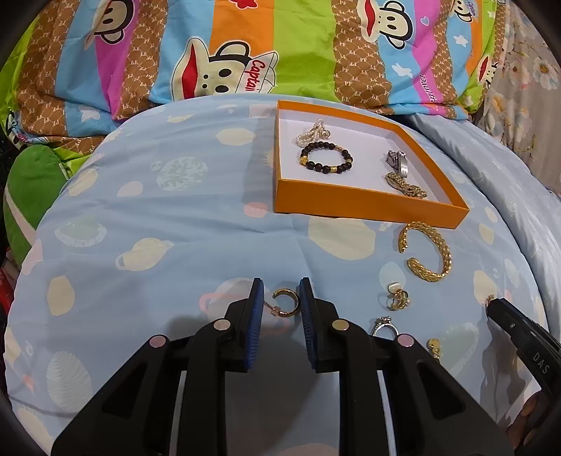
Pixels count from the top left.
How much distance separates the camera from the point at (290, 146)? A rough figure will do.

24 cm.

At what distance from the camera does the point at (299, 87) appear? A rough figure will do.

37 cm.

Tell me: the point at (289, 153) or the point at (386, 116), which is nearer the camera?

The point at (289, 153).

